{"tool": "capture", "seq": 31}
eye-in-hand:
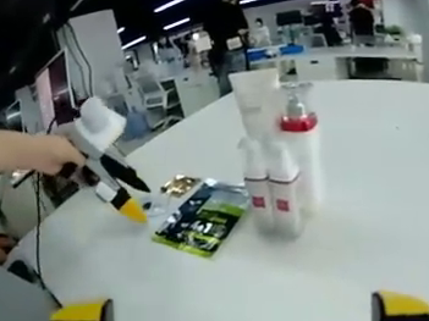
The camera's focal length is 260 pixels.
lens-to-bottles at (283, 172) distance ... 0.25 m
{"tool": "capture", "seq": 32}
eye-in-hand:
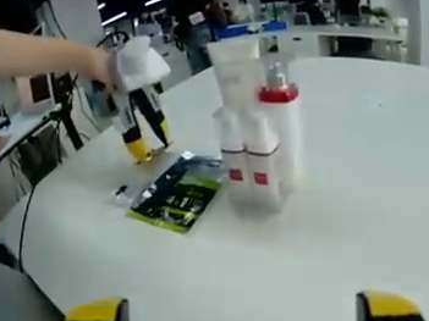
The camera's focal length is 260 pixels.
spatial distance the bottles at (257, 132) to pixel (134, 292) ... 0.20 m
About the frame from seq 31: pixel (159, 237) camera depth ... 0.35 m
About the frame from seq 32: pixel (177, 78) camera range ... 3.03 m
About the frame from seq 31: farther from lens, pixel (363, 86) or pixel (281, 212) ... Pixel (363, 86)
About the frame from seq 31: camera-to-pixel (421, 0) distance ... 1.57 m
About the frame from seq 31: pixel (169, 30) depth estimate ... 4.73 m
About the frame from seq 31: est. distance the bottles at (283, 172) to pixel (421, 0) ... 2.91 m
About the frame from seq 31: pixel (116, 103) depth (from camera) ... 3.99 m
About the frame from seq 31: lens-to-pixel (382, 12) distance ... 3.71 m
